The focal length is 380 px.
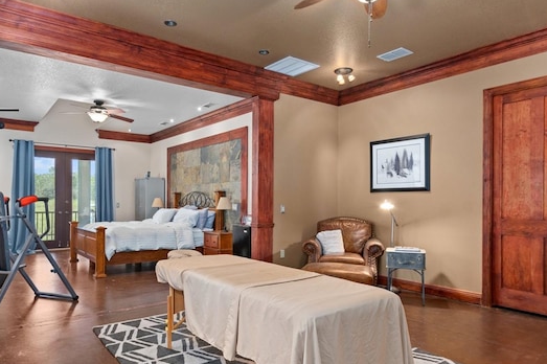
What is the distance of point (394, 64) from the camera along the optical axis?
16.1 ft

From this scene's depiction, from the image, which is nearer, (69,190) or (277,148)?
(277,148)

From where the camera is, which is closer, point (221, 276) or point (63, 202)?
point (221, 276)

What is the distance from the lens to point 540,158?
4.07 m

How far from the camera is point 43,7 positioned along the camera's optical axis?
3.46m

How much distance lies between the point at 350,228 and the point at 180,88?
3.28 m

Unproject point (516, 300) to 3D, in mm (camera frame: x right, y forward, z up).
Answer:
(2638, 4185, -1294)

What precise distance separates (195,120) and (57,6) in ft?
15.6

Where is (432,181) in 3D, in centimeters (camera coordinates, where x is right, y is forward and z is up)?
(202, 492, 0)

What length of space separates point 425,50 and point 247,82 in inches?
84.7

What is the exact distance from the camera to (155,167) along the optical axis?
986 centimetres

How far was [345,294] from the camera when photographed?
2109 mm

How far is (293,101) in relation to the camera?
5.61 metres

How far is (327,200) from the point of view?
5980 millimetres

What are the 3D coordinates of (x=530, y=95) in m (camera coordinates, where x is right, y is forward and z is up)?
(2.73, 4.17, 0.91)

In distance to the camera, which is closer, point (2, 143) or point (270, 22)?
point (270, 22)

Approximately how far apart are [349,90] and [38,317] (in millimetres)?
4958

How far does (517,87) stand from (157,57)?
12.8 feet

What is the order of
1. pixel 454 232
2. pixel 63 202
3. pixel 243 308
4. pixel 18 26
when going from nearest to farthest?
pixel 243 308
pixel 18 26
pixel 454 232
pixel 63 202

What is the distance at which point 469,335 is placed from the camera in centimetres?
343

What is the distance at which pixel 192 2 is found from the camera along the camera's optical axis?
3.39 metres

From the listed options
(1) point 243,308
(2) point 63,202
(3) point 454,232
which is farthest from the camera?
(2) point 63,202

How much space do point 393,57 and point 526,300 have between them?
3.08m
